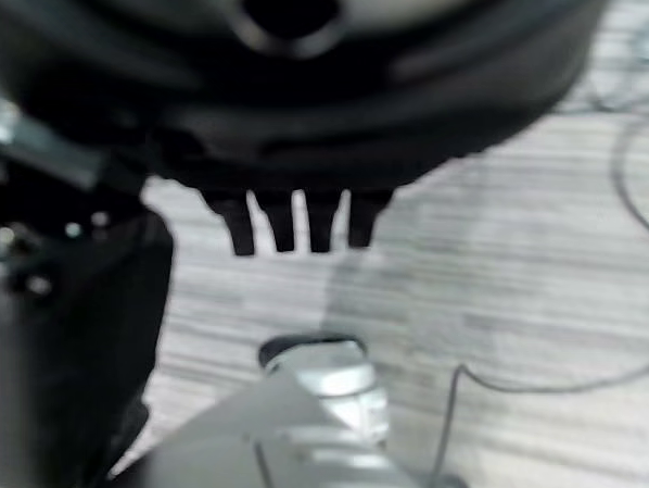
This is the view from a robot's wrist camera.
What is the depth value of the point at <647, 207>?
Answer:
approx. 47.6 cm
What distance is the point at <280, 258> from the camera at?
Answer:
approx. 61.9 cm
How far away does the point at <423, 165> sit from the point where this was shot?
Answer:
approx. 6.4 cm
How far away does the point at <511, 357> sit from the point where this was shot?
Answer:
approx. 50.9 cm
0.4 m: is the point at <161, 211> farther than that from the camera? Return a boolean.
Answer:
true
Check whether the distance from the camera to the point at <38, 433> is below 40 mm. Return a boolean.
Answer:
false
